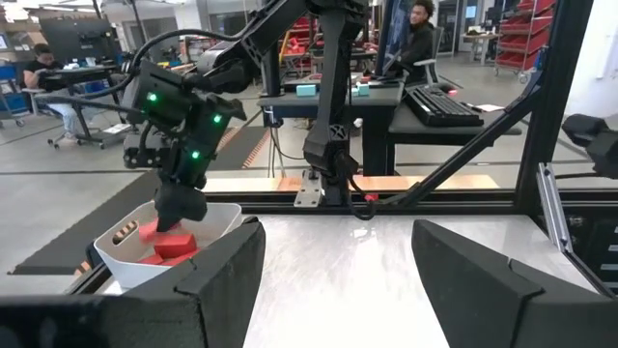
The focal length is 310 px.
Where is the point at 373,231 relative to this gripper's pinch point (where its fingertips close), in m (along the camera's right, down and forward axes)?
(0.105, 0.084, 0.479)

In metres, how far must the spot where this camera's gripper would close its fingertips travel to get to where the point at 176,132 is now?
0.36

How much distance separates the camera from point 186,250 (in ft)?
1.75

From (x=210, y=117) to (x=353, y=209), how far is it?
0.34m

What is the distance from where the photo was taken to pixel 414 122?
41.95 inches

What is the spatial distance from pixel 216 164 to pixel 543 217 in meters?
3.08

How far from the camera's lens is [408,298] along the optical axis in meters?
0.44

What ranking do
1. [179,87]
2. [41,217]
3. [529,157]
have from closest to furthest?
[179,87]
[529,157]
[41,217]

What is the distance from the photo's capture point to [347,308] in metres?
0.43

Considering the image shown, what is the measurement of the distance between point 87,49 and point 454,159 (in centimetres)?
465.8

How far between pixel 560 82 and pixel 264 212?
0.58 metres

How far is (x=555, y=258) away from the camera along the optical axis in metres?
0.49

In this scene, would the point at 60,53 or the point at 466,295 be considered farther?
the point at 60,53

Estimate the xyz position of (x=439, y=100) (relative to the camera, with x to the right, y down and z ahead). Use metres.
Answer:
(0.472, -0.283, 1.150)

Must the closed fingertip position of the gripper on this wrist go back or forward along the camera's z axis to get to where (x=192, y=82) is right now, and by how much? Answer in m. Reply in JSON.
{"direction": "forward", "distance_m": 0.289}

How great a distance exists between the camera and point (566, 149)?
3.00 meters

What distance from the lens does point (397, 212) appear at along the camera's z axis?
63.6cm

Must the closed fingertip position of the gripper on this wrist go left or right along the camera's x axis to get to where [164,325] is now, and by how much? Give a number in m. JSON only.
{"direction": "left", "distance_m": 0.032}

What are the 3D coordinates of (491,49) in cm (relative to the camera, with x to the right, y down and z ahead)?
(306.5, -215.9, 527.1)

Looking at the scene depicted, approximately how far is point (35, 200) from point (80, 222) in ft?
2.84

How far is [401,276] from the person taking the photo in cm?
47.5

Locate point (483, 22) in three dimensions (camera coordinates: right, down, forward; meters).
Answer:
(2.823, -2.534, 5.097)

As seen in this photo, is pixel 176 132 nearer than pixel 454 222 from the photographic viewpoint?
Yes

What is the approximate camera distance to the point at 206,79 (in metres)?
0.41

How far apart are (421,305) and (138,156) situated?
42.3cm

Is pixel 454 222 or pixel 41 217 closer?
pixel 454 222

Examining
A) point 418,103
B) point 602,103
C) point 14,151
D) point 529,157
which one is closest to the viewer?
point 529,157
